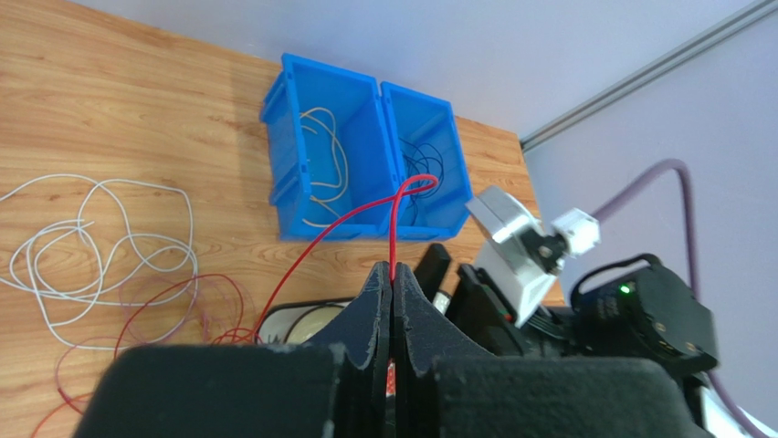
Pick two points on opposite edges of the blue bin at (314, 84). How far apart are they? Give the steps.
Actual size ≈ 17.3 cm
Opposite edges: (269, 150), (387, 137)
Apparent size = sqrt((387 - 269)^2 + (150 - 137)^2) = 119 px
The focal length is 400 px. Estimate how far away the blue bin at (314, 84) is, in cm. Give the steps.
Distance = focal length * actual size / apparent size = 400 * 17.3 / 119 = 58.2 cm
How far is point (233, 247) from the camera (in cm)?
51.2
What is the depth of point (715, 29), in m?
0.756
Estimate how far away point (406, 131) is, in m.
0.763
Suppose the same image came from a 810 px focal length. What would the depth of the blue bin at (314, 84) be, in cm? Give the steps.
Distance = focal length * actual size / apparent size = 810 * 17.3 / 119 = 117.8 cm
